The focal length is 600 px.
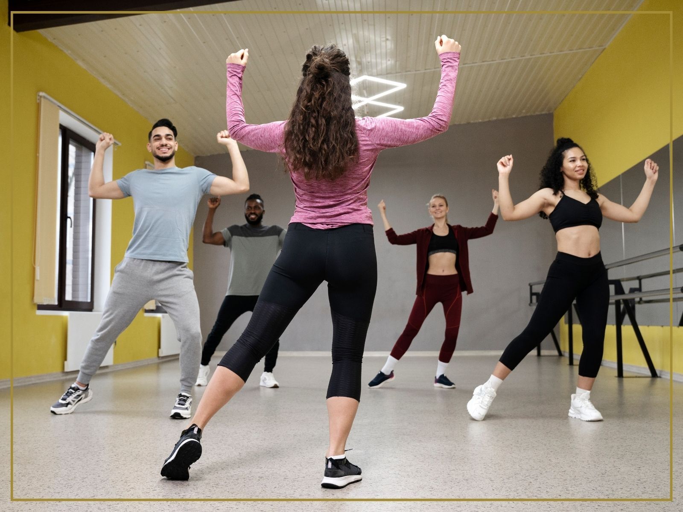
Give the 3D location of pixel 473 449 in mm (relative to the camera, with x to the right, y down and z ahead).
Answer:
(435, 639, 1975)

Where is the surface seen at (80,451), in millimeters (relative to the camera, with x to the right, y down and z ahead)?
(-861, 643, 1968)

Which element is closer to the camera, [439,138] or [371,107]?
[371,107]

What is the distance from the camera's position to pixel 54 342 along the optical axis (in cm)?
484

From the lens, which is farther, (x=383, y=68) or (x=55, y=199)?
(x=383, y=68)

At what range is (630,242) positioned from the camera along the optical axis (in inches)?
210

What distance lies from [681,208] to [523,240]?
3.88 meters

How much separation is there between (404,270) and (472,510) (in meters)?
7.00

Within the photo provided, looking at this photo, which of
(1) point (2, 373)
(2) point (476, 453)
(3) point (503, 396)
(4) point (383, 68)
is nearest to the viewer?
(2) point (476, 453)

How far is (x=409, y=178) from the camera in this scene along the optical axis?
8.46 m

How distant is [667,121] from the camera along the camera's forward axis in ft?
15.1

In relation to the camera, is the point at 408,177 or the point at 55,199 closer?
the point at 55,199

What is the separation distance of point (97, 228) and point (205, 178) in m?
3.85

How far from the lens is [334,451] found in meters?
1.52

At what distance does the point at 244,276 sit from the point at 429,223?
4788 millimetres

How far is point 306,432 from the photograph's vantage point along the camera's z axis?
233cm

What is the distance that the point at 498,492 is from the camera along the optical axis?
1.45 metres

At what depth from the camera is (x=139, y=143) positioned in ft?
21.3

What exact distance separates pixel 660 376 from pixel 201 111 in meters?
4.99

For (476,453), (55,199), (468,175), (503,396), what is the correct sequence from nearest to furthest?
(476,453), (503,396), (55,199), (468,175)

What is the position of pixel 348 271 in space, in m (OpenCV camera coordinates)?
(0.02, 0.04, 1.49)

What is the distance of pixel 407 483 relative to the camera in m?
1.54

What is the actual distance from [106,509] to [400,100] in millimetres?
5887
